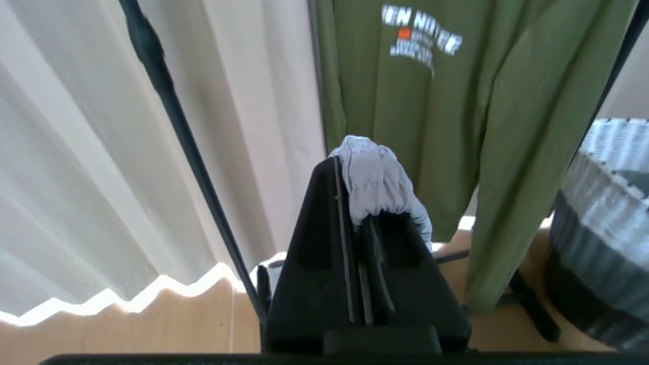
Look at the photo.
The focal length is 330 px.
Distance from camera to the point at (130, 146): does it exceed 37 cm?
Yes.

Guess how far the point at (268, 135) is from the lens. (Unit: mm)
786 mm.

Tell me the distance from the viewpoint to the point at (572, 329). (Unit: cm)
86.4 cm.

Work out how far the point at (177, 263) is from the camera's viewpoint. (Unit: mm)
969 mm.

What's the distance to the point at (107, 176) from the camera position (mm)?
757 mm.

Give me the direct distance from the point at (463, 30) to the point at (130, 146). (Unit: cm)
66.0 cm.

